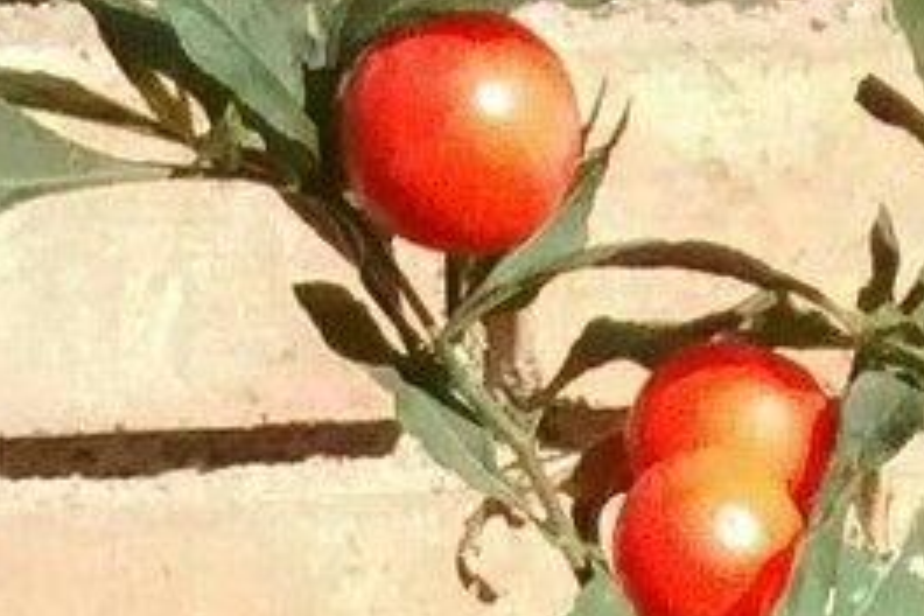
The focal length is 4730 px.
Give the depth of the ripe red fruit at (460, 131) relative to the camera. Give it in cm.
36.0 centimeters
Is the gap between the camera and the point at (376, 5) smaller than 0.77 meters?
yes
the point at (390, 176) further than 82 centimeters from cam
no
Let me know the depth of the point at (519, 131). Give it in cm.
36.5 centimeters
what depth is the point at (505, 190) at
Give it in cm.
36.5 centimeters
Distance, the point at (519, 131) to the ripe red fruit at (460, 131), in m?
0.006 meters
